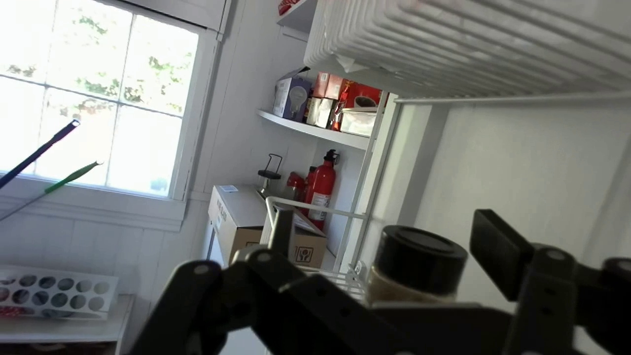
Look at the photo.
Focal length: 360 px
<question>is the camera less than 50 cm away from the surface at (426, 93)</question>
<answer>Yep.</answer>
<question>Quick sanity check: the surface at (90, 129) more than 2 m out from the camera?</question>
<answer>Nope.</answer>
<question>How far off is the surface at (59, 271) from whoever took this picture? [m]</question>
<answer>Roughly 1.242 m.</answer>
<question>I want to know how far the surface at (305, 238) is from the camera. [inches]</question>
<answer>Roughly 38.3 in.</answer>
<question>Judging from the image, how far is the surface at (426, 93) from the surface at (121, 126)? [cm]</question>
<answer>Roughly 127.8 cm.</answer>
